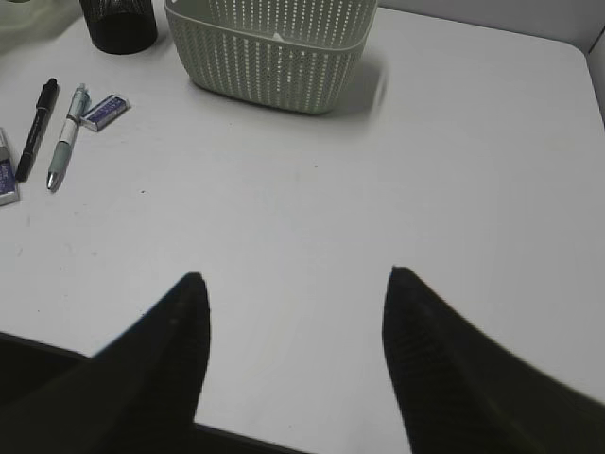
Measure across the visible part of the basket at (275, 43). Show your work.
Real span ≈ 18.7 cm
Edge pixels: (180, 57), (360, 57)
Apparent span = 360 − 180 = 180 px
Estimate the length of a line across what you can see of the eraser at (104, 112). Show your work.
Real span ≈ 4.8 cm
Edge pixels: (85, 127), (123, 98)
Apparent span = √((123 − 85)² + (127 − 98)²) = 48 px
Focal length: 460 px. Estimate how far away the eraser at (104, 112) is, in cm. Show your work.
Distance = focal length × real span / apparent span = 460 × 4.8 / 48 = 46.0 cm
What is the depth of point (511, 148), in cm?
49.9
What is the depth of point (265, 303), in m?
0.364
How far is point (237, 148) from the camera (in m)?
0.467
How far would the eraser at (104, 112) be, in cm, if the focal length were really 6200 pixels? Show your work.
Distance = focal length × real span / apparent span = 6200 × 4.8 / 48 = 620.0 cm
